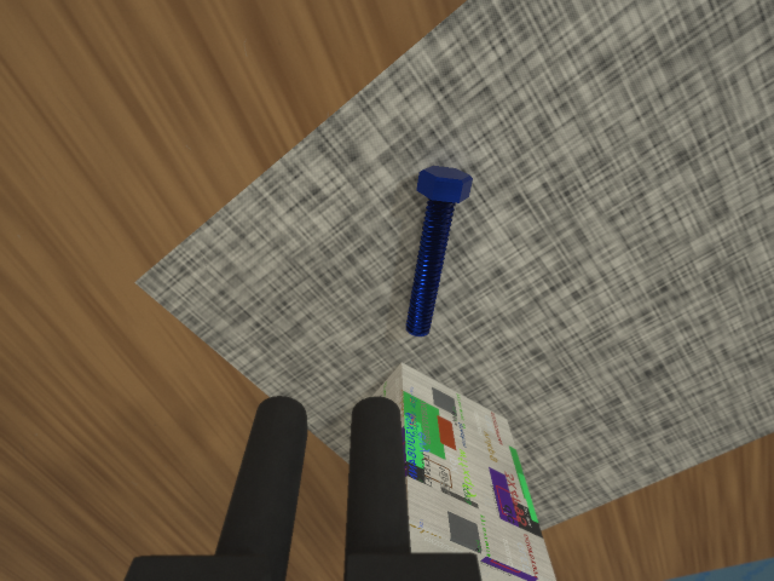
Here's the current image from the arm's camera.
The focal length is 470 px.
Input: What planar move lines the claw up with the box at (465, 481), no forward motion? Tell me briefly.
Output: Shift 5.1 cm to the right and 7.0 cm down.
Input: How far are the fingers' ends from the bolt? Tell me briefly.
Output: I estimate 9.1 cm.
Input: To center the gripper on the point at (577, 148), go left or right? Tell me briefly.
Output: It's right for the point at (577, 148).
Input: Sideways, where's the point at (630, 120) compared to the fingertips? Tell me briefly.
Output: Looks like 11.5 cm to the right.
Input: Lateral shift needed to align the end effector with the point at (47, 293)? Reply in plain English.
Output: 14.2 cm to the left to line up with the point at (47, 293).
Input: How far must the jaws travel forward to reach the level of the box? Tell me briefly.
Output: 3.4 cm from the fingertips.
Input: Along the direction of approach, how far does the point at (47, 293) lie ahead of the tips? Tell me briefly.
Output: The point at (47, 293): 9.9 cm.
